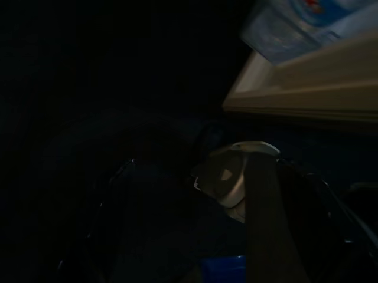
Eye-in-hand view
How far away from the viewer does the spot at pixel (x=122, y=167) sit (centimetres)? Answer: about 9 centimetres
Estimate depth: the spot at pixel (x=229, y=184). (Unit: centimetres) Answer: about 30 centimetres
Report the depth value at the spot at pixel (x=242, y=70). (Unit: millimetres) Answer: about 585 millimetres
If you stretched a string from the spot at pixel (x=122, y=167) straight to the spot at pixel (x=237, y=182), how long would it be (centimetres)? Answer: about 21 centimetres
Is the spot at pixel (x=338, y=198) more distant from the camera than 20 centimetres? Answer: no
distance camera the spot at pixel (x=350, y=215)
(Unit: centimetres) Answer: about 7 centimetres
